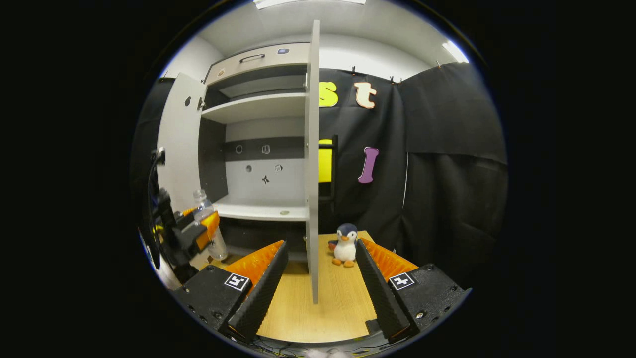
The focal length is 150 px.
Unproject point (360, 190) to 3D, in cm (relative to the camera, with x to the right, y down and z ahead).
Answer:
(30.1, -0.7, 105.2)

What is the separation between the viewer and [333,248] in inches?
27.18

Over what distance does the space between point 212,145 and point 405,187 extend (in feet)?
4.43

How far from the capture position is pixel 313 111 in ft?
0.68

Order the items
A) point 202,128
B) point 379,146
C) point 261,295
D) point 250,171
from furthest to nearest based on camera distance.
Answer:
point 379,146, point 250,171, point 202,128, point 261,295

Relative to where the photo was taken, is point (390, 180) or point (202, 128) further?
point (390, 180)

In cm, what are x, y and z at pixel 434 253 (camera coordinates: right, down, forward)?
(87.3, 53.5, 73.8)

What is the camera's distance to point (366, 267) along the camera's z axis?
106 millimetres

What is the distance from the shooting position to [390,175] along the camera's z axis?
1.04 m

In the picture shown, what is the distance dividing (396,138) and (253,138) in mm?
982

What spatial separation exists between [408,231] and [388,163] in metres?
0.66

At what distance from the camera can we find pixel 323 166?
952 millimetres

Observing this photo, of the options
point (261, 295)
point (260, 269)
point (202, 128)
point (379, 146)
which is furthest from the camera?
point (379, 146)

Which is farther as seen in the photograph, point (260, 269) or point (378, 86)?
point (378, 86)

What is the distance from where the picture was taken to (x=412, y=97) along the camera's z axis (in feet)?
2.42

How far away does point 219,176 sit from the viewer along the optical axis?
625 mm

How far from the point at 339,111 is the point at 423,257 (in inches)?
55.31

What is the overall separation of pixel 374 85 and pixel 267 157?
104.6 cm

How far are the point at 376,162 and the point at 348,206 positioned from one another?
0.41m

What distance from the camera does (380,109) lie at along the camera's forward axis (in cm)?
88.7

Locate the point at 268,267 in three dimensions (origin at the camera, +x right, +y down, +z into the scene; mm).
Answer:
(-38, 67, 96)

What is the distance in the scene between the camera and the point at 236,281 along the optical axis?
0.208 feet

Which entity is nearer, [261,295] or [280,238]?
[261,295]
